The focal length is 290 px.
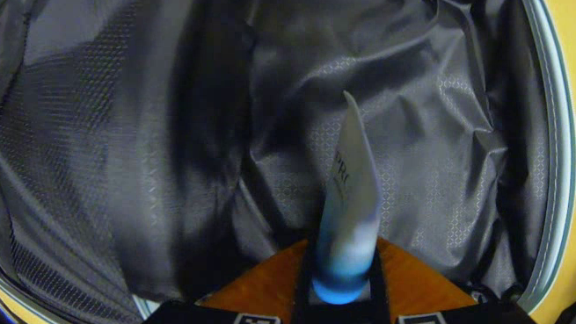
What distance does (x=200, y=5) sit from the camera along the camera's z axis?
0.102 metres

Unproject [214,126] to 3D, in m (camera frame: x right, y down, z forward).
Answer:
(-0.036, -0.019, 0.131)

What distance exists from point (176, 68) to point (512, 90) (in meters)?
0.201

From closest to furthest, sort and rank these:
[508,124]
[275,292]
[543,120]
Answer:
[275,292]
[543,120]
[508,124]

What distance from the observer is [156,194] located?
0.103 metres

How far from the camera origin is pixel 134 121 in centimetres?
9.7

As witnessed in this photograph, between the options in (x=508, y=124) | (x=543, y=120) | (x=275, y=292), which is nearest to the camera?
(x=275, y=292)

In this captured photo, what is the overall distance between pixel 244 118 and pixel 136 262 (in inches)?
4.11

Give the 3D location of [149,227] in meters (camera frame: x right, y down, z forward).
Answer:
(-0.057, 0.031, 0.103)

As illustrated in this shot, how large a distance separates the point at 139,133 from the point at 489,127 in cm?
21.1

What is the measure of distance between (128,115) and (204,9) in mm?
61

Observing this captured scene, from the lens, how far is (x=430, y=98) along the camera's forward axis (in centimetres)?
16.4

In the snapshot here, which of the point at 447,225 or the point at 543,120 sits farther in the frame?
the point at 447,225

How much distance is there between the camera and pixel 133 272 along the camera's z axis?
0.102 m

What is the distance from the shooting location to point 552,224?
115 millimetres

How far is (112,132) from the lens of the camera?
97 millimetres

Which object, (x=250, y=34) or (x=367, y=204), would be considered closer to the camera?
(x=367, y=204)

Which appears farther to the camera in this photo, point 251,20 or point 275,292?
point 251,20

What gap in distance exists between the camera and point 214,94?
0.128 metres

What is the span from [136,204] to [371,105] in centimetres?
14.1

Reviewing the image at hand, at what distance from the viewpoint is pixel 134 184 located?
0.100 m

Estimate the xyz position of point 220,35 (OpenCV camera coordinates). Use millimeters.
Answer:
(-36, -68, 123)

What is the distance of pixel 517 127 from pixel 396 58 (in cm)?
10.1
